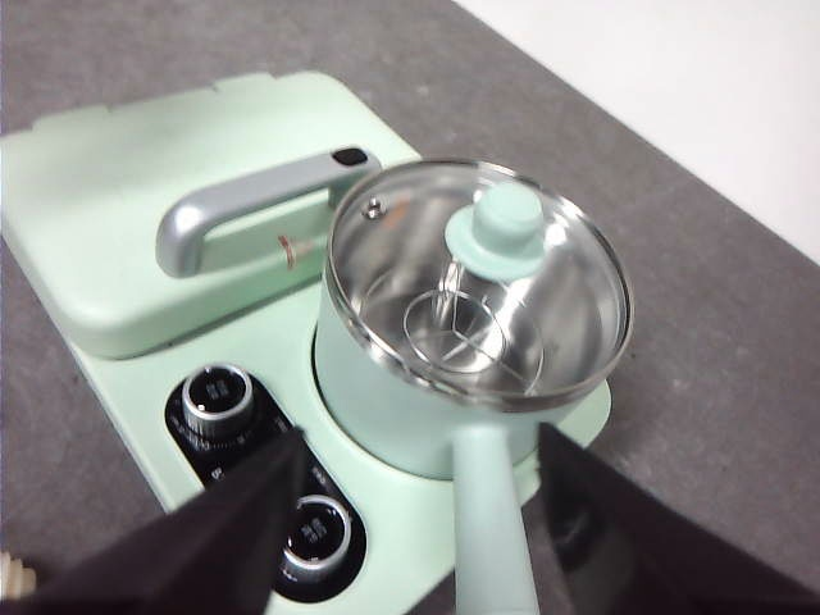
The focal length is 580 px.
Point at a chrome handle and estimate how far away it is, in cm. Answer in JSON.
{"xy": [218, 204], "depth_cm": 29.4}
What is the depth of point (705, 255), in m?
0.575
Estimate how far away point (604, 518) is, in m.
0.086
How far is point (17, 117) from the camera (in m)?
0.473
